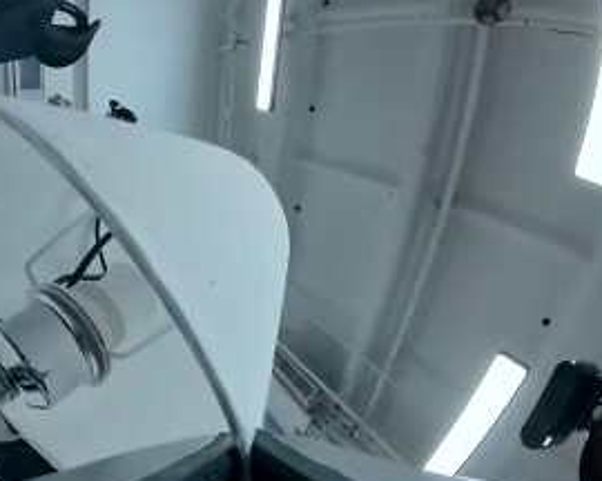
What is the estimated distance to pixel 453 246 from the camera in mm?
2655

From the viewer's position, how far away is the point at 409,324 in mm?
2990

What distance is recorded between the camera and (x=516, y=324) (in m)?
2.351

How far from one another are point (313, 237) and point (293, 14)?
233.2 cm

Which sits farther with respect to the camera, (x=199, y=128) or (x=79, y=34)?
(x=199, y=128)

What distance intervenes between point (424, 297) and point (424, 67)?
1.849 meters

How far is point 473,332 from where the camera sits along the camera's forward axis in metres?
2.581

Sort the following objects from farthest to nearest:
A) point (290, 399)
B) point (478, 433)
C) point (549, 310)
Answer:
1. point (290, 399)
2. point (549, 310)
3. point (478, 433)

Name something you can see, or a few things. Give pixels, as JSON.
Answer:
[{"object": "shade", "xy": [159, 275]}]

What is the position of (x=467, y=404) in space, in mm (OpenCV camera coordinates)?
(1029, 960, 1851)

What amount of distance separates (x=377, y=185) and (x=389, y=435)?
2.474 m

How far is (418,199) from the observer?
2.677 meters

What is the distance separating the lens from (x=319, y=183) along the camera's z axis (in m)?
3.504

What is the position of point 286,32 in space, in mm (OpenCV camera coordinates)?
(-85, -1996, 2991)

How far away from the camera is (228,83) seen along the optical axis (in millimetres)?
3847

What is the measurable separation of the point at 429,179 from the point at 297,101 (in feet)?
5.282

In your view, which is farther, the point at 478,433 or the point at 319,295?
the point at 319,295

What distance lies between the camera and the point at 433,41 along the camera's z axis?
7.798ft
